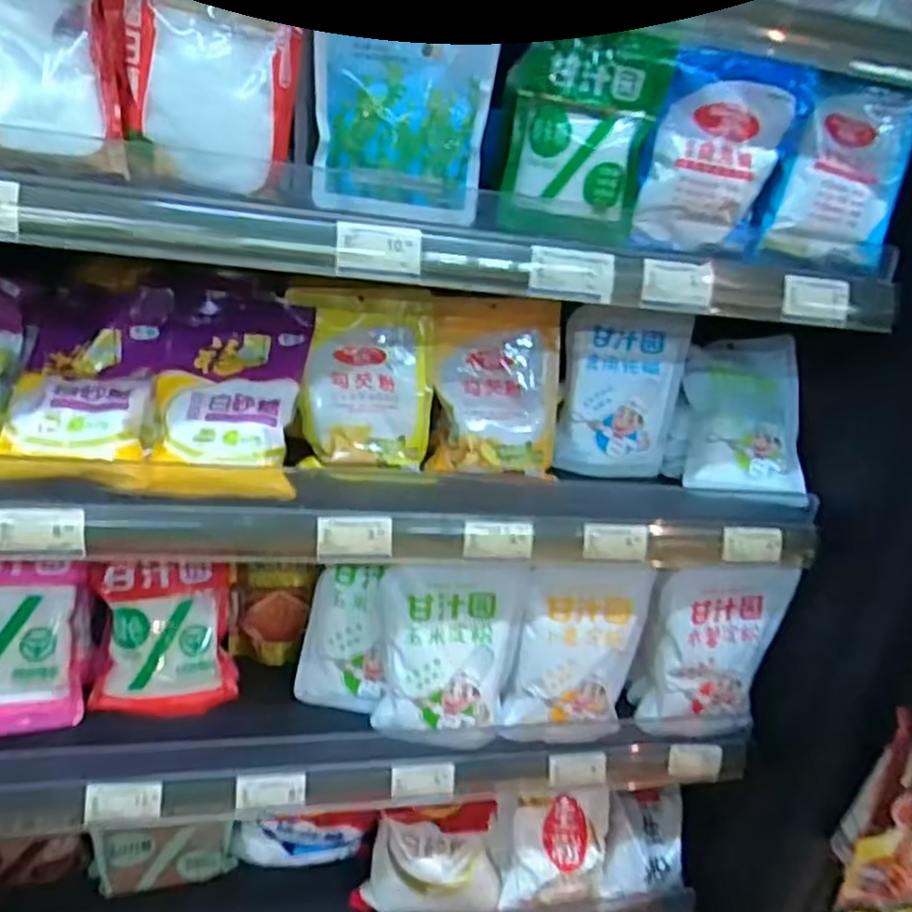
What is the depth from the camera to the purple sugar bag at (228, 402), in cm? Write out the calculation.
Edge pixels: (228, 279), (228, 497)
Actual size parallel to the image plane ≈ 21.3 cm
Size in pixels = 497 - 279 = 218 px
Focal length ≈ 720 px
Depth = focal length × actual size / size in pixels = 720 × 21.3 / 218 = 70.3 cm
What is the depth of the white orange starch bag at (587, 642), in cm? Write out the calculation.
Edge pixels: (596, 563), (555, 743)
Actual size parallel to the image plane ≈ 20.2 cm
Size in pixels = √((596 - 555)² + (743 - 563)²) = 185 px
Depth = focal length × actual size / size in pixels = 720 × 20.2 / 185 = 78.6 cm
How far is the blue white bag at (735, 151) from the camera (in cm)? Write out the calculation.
Edge pixels: (751, 55), (686, 251)
Actual size parallel to the image plane ≈ 17.6 cm
Size in pixels = √((751 - 686)² + (251 - 55)²) = 206 px
Depth = focal length × actual size / size in pixels = 720 × 17.6 / 206 = 61.5 cm
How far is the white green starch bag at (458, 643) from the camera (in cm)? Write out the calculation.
Edge pixels: (457, 561), (457, 747)
Actual size parallel to the image plane ≈ 19.6 cm
Size in pixels = 747 - 561 = 186 px
Depth = focal length × actual size / size in pixels = 720 × 19.6 / 186 = 75.9 cm
